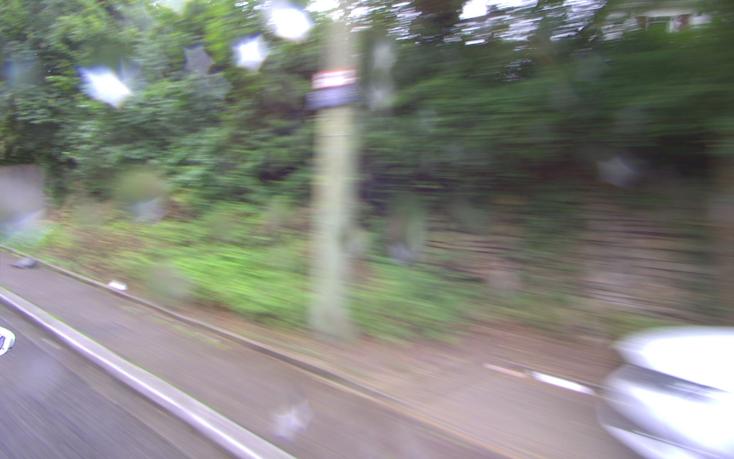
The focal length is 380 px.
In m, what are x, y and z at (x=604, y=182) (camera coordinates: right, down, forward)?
(3.42, -0.80, 5.47)

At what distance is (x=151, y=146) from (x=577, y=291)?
10.2 m

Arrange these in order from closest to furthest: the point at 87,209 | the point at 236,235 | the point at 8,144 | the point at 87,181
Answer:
the point at 236,235 → the point at 87,209 → the point at 87,181 → the point at 8,144

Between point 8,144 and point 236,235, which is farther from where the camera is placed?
point 8,144

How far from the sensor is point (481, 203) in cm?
615

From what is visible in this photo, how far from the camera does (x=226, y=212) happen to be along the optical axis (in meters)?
7.41

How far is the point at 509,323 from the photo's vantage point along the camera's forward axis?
517cm

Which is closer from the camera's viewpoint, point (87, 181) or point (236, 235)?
point (236, 235)

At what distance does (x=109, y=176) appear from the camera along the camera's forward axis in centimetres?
1176

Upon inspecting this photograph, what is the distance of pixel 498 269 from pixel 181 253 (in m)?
5.26

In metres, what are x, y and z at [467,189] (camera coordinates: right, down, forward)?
(1.58, -0.77, 6.01)

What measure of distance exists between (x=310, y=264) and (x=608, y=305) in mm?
4121

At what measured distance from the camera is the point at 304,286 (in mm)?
5112

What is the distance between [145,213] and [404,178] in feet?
19.7

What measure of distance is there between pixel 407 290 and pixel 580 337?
2318 mm

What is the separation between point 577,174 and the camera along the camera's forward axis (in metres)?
5.71

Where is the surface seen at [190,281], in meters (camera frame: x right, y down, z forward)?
(-2.49, 0.56, 5.28)

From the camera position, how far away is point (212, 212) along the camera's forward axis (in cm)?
781

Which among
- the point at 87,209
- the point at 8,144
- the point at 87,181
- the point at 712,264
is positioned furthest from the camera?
the point at 8,144

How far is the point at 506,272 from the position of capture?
5953 millimetres

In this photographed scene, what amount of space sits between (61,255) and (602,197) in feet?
34.8

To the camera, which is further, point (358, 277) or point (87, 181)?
point (87, 181)

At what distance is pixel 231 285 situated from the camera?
17.3ft
